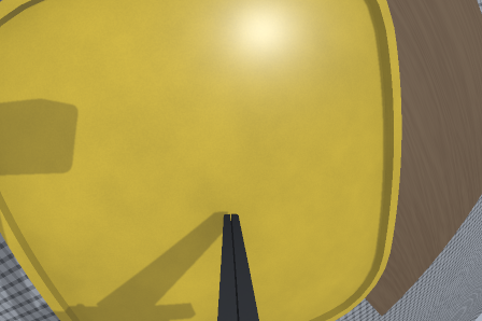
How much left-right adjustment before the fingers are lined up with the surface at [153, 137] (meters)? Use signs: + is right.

-0.036

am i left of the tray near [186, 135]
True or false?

False

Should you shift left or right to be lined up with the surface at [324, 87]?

right

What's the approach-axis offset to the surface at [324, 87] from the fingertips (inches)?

1.4

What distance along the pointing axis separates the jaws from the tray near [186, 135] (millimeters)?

15

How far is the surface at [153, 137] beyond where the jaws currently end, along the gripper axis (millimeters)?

12

